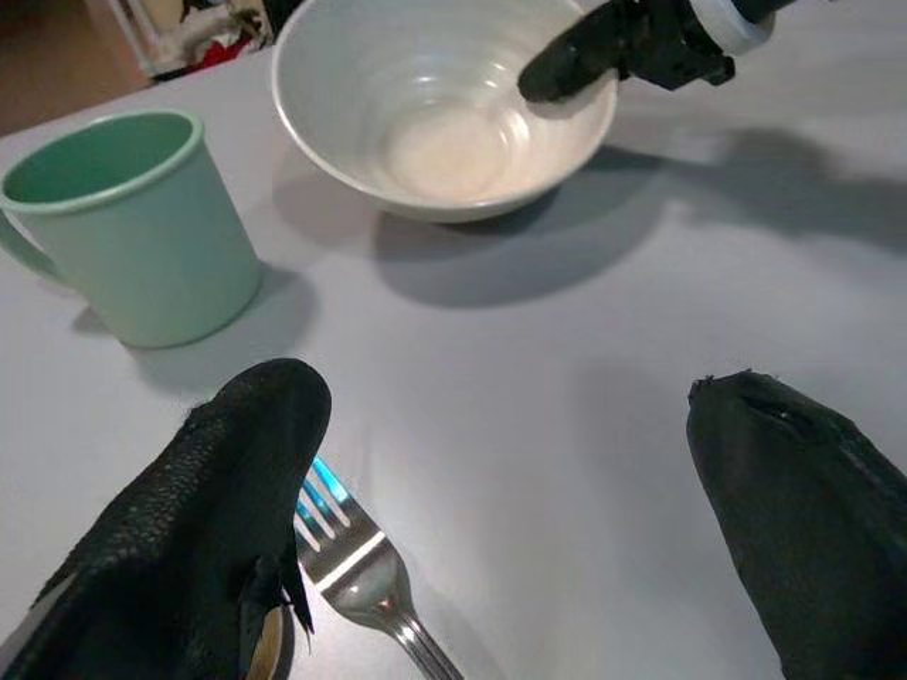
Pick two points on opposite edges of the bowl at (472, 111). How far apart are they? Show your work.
Real span: about 15.3 cm
Edges: (278, 111), (614, 111)
Span in the image = 614 - 278 = 336 px
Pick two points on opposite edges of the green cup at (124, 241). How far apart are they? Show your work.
Real span: about 10.4 cm
Edges: (79, 131), (167, 344)
Span in the image = sqrt((167 - 79)^2 + (344 - 131)^2) = 230 px
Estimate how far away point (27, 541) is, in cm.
19.6
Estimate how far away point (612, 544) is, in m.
0.173
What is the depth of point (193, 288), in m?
0.244
